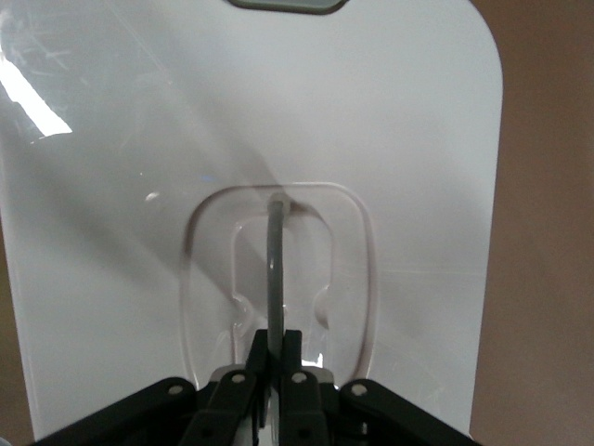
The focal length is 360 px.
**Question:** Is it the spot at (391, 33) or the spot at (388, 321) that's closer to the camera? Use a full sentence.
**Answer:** Looking at the spot at (391, 33) and the spot at (388, 321), the camera sits closer to the spot at (391, 33).

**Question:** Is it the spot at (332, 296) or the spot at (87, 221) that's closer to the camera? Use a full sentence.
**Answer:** Looking at the spot at (332, 296) and the spot at (87, 221), the camera sits closer to the spot at (87, 221).

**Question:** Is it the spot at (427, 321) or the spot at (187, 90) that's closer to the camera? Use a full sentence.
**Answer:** Looking at the spot at (427, 321) and the spot at (187, 90), the camera sits closer to the spot at (187, 90).

